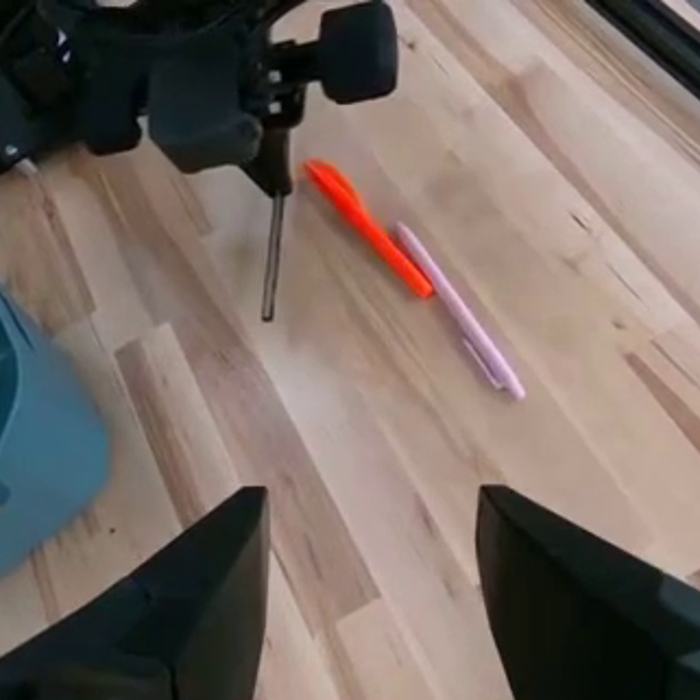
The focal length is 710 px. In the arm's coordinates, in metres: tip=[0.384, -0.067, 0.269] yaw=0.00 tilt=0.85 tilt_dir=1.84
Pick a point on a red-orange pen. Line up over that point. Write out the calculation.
Red-orange pen: pixel (328, 177)
Where the gripper would land: (498, 669)
Error right in the image: about -0.080 m
Error up in the image: about 0.315 m
Image right, in the arm's axes = (cos(yaw), sin(yaw)) = (cos(0.00), sin(0.00)) = (1.000, 0.000)
Image up, in the arm's axes = (-sin(yaw), cos(yaw)) = (0.000, 1.000)
Move = error right * image right + error up * image up = -0.080 * (1.000, 0.000) + 0.315 * (0.000, 1.000) = (-0.080, 0.315) m
New position = tip + move = (0.384, -0.067) + (-0.080, 0.315) = (0.304, 0.248) m
Length of the move = sqrt((-0.080)^2 + 0.315^2) = 0.325 m
Lined up before moving (within 0.02 m)? 0.325 >= 0.02, so no
